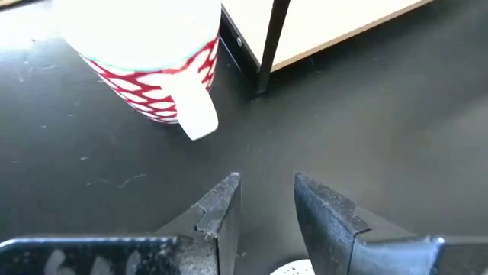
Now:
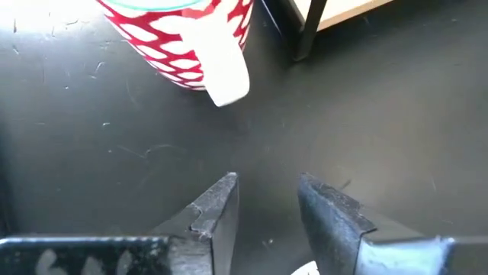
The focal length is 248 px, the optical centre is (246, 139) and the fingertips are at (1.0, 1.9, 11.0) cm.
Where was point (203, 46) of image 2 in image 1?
[179, 92]
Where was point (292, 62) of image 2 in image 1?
[253, 95]
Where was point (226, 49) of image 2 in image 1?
[197, 93]
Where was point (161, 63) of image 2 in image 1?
[140, 105]
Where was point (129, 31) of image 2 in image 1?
[116, 83]
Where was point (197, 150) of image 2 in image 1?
[172, 178]
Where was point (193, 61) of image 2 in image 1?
[169, 103]
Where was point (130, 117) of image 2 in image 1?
[108, 151]
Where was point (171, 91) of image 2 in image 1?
[148, 126]
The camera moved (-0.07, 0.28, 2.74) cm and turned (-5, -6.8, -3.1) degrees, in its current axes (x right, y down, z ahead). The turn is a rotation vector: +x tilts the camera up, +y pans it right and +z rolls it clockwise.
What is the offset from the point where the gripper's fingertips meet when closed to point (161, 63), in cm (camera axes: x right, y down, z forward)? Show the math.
Match in image 1: (140, 105)
Lens distortion: small
Corrected for the turn = (140, 105) rotated by (5, 6.8, 3.1) degrees = (174, 80)
Parallax in y = 80 - 63 = 17 px
Pixels from centre = 80 - 139 = -59 px
Depth = (focal length * move down - pixels from centre * move ahead) / parallax = (248 * 0.28 - (-59) * 2.74) / 17 = (69.44 - (-161.66)) / 17 = 231.1 / 17 = 13.6 cm
Right of the camera = (x - centre x) * depth / focal length = (161 - 246) * 13.6 / 248 = -4.7 cm
Down from the camera = (y - centre y) * depth / focal length = (63 - 139) * 13.6 / 248 = -4.2 cm
Offset = (right, down, depth) - fingertips = (-4.7, -4.2, 13.6) - (1.0, 1.9, 11.0) = (-5.7, -6.1, 2.6) cm
Between the fingers? no
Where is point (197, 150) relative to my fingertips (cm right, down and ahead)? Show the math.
Match in image 1: (172, 178)
Lens distortion: small
Corrected for the turn = (172, 178) rotated by (5, 6.8, 3.1) degrees = (202, 152)
Parallax in x = 202 - 197 = 5 px, too small to triangulate
Depth ≈ 18.9 cm
Right of the camera = (x - centre x) * depth / focal length = (197 - 246) * 18.9 / 248 = -3.7 cm
Down from the camera = (y - centre y) * depth / focal length = (150 - 139) * 18.9 / 248 = 0.8 cm
Offset = (right, down, depth) - fingertips = (-3.7, 0.8, 18.9) - (1.0, 1.9, 11.0) = (-4.7, -1.1, 7.9) cm
Between the fingers? no
